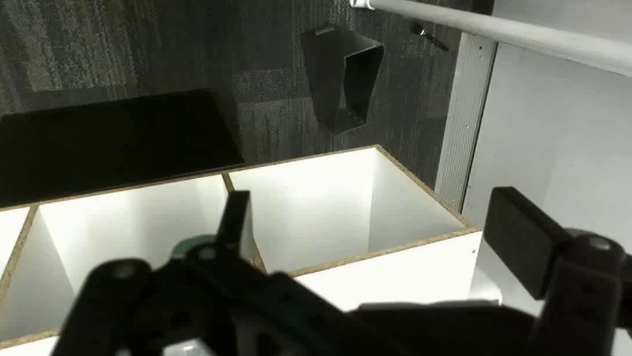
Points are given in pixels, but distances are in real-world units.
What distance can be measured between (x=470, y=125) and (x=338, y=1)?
1.903ft

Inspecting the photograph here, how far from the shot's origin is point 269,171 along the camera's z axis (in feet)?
2.48

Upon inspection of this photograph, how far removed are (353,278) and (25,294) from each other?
42.9cm

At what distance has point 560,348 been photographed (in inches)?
2.91

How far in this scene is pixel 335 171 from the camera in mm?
793

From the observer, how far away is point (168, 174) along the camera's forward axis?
790 mm

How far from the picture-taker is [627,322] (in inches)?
4.68

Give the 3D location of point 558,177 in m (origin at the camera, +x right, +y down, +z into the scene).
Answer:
(0.615, -0.001, 1.101)

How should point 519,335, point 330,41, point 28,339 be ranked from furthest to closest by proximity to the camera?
point 330,41 → point 28,339 → point 519,335

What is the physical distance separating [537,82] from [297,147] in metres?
0.67

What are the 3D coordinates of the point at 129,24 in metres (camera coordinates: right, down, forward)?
(-0.427, -0.350, 0.988)

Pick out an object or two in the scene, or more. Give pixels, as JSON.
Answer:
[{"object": "black bin", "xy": [342, 79]}]

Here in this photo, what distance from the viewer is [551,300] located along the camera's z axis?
0.297ft

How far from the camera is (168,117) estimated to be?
1001 millimetres

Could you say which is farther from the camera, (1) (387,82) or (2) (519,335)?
(1) (387,82)

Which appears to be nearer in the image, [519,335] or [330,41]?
[519,335]

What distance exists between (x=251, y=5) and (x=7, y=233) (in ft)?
2.38

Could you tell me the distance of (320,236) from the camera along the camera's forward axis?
83.8 centimetres
